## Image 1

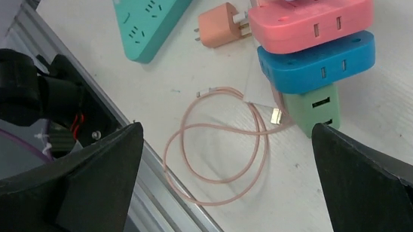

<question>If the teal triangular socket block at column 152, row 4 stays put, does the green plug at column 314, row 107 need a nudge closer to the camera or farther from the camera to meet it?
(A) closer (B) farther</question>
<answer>(B)</answer>
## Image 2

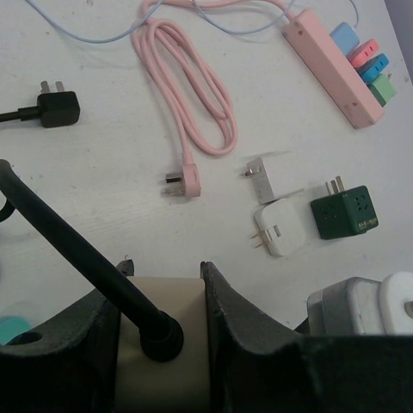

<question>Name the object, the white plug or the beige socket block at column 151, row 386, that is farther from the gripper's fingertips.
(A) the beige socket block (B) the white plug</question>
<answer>(B)</answer>
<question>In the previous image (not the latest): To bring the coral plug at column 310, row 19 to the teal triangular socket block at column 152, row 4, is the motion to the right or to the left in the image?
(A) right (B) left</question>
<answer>(B)</answer>
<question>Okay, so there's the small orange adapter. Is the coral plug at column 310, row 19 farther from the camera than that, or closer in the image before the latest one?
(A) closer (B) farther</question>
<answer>(A)</answer>
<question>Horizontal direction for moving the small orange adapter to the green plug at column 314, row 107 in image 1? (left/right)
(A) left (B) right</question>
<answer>(B)</answer>
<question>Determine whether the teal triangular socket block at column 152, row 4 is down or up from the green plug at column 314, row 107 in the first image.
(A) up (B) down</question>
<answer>(A)</answer>
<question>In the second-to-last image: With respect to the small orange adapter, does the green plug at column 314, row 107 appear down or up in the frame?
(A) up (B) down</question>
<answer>(B)</answer>
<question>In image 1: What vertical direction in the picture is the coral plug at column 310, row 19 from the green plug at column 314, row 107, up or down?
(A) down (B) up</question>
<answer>(B)</answer>
